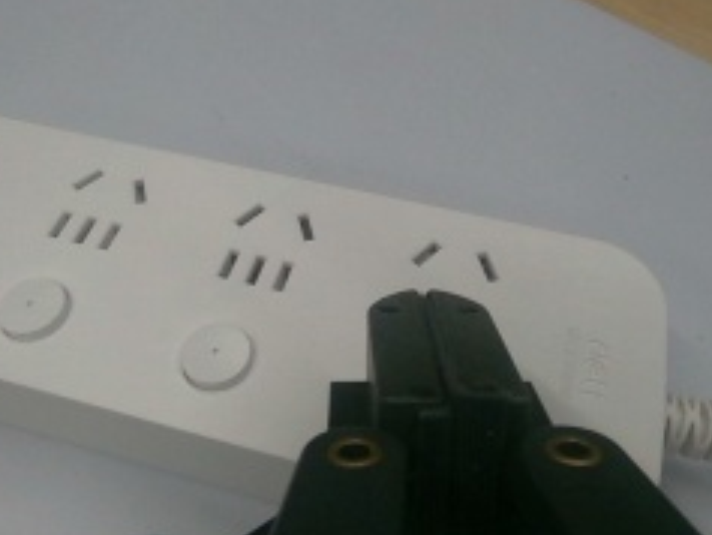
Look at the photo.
Give me the depth of point [419, 67]. Report lengths in m. 0.234 m
Give me the depth of point [617, 383]. Report lengths in m. 0.127 m
Give me the depth of point [605, 106]. Report lengths in m. 0.222 m
Give me the depth of point [325, 380]. Report lengths in m. 0.128 m
Give me the depth of point [256, 88]. Report lengths in m. 0.227 m
Give me the depth of point [563, 70]. Report lengths in m. 0.232 m
Tell me the distance from the camera to point [94, 22]. Report lengths in m. 0.249 m
